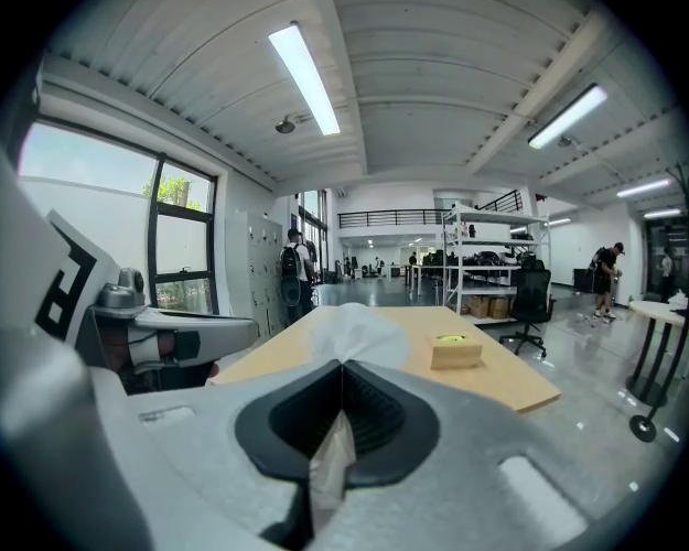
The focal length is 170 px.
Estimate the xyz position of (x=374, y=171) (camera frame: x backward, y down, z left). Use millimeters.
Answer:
(-2680, -1864, -529)

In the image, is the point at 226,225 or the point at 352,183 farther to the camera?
the point at 352,183

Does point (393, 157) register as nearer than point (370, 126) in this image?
No

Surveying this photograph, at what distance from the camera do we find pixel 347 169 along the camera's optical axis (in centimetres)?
269.3

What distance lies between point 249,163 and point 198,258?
1.681 meters

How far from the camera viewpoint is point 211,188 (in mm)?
1949

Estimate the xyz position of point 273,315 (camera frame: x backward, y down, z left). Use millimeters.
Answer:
(-2428, 621, 1091)

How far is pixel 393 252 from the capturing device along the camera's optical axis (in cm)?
561.5

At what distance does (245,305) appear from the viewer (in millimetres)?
1996

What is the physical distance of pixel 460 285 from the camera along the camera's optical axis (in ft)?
6.929

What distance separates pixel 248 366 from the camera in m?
0.489

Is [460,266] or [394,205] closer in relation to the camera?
[460,266]

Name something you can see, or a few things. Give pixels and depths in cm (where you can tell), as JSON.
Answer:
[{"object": "tissue", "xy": [353, 333]}, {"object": "box", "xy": [456, 352], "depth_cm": 41.0}]

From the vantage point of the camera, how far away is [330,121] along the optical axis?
1.280 metres

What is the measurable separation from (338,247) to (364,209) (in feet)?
4.959

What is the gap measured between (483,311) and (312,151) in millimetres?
3596

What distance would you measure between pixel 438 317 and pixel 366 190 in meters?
5.311

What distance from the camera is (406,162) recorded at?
2.512 meters
